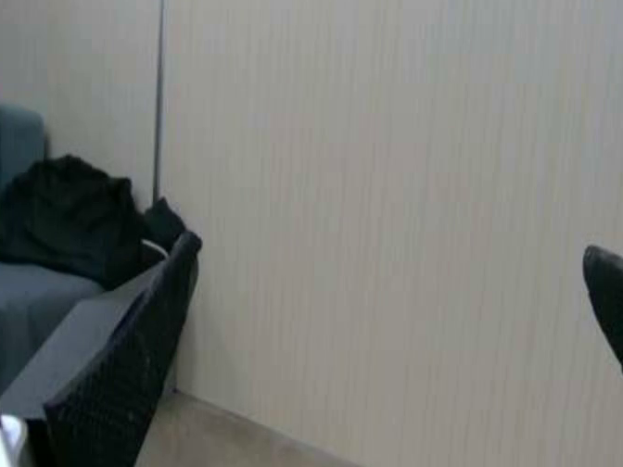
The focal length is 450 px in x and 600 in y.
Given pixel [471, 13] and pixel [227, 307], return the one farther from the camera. pixel [227, 307]
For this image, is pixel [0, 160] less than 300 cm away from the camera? yes
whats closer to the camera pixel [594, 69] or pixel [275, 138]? pixel [594, 69]
